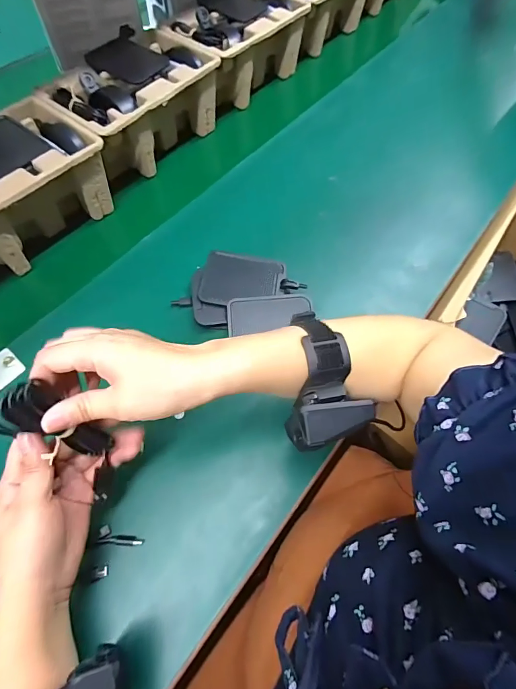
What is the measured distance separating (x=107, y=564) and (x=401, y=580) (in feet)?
0.804

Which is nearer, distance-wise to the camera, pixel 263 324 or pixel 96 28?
pixel 263 324

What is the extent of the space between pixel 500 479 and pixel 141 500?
296mm

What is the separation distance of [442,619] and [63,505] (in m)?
0.250

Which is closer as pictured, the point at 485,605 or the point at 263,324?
the point at 485,605

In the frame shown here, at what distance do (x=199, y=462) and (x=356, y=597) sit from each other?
0.192 metres

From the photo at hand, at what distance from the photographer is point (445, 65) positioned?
714 millimetres

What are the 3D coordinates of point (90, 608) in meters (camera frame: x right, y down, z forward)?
(-0.139, 0.218, 0.322)

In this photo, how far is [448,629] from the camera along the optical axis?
180mm

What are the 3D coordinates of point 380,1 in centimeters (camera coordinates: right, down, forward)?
(26.5, -74.6, 79.3)

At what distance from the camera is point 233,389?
0.866ft

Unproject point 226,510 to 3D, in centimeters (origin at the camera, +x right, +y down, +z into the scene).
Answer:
(-3.0, 15.6, 36.5)

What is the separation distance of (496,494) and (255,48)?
26.70 inches

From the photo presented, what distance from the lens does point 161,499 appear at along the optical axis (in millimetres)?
365

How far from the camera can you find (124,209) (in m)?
0.566

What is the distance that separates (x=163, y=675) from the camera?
307 mm

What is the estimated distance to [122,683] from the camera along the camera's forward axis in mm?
259

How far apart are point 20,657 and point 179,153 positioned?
0.614 meters

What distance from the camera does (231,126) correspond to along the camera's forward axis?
66.1 cm

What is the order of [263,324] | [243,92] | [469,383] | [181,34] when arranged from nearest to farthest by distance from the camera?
[469,383]
[263,324]
[181,34]
[243,92]

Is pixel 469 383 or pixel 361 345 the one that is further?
pixel 361 345

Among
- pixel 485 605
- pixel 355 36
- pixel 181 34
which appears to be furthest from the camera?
pixel 355 36

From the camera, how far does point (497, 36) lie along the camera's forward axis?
0.755 m
